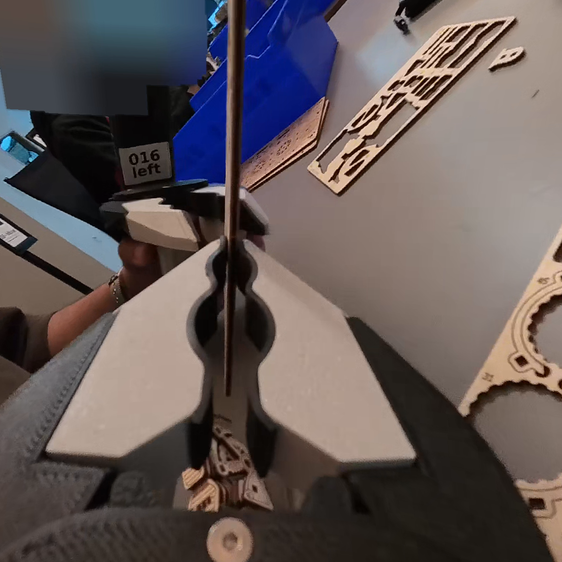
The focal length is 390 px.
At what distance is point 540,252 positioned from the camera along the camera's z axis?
0.178m

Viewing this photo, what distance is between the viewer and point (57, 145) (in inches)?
39.52

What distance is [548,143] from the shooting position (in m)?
0.208

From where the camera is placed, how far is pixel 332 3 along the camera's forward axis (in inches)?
29.56

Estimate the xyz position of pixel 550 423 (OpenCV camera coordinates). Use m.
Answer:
(0.086, 0.046, 0.140)

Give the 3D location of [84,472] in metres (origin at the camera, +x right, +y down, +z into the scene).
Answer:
(-0.032, 0.030, 0.059)

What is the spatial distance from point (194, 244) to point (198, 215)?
0.084m

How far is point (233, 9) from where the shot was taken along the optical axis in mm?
95

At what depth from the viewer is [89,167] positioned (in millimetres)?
1059

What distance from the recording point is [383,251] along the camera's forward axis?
9.72 inches

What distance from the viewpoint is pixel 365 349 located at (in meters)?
0.088

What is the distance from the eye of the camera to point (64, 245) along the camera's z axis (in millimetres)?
3879

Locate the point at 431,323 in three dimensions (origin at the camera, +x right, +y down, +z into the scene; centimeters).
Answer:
(6.8, 2.0, 19.3)

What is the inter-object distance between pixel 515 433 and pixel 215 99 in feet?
1.539
